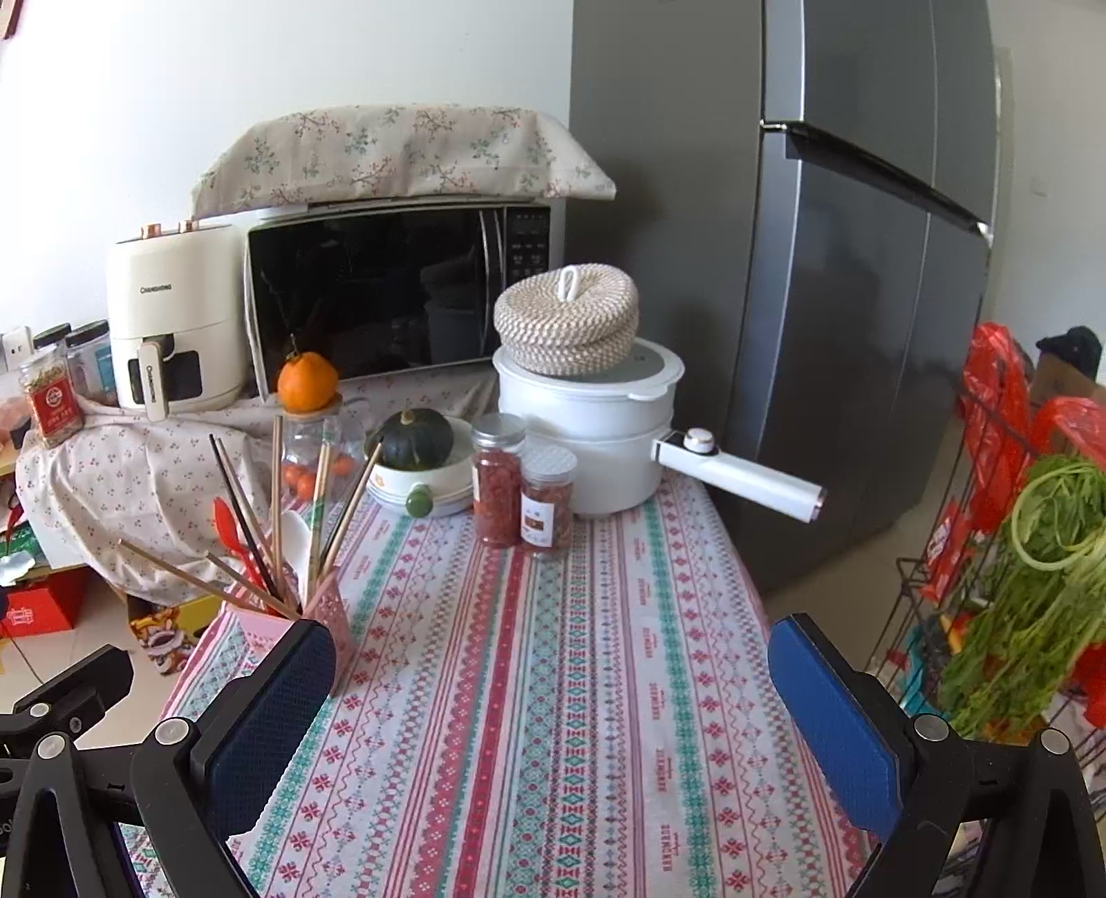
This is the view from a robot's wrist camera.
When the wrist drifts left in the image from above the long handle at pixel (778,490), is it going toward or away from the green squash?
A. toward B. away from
A
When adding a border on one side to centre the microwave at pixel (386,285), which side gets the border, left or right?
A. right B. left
B
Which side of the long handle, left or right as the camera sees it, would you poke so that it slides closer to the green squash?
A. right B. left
A
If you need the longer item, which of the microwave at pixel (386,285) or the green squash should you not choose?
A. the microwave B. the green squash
B
